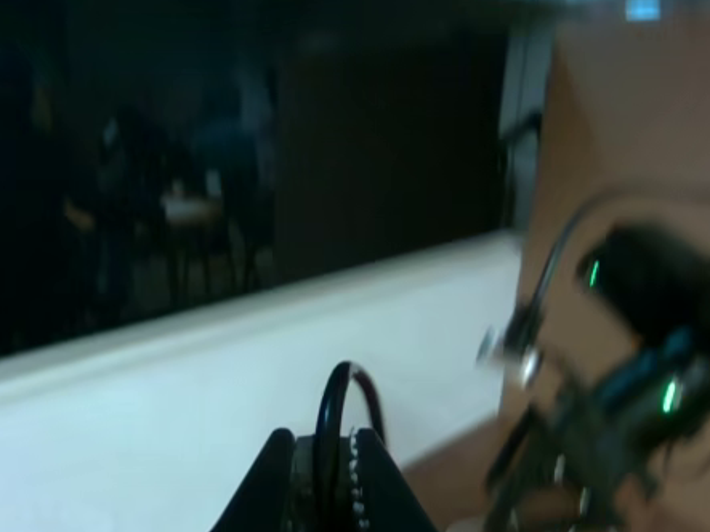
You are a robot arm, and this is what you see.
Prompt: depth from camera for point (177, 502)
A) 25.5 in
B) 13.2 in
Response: A) 25.5 in

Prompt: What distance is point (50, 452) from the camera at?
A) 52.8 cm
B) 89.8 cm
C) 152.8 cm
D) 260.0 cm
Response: A) 52.8 cm

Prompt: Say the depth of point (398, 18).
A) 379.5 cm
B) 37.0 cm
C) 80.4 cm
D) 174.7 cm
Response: C) 80.4 cm

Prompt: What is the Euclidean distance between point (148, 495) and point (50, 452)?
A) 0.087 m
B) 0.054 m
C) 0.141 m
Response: C) 0.141 m

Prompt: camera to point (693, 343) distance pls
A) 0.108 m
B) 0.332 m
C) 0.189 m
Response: B) 0.332 m

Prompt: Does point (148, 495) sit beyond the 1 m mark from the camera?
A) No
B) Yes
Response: A) No

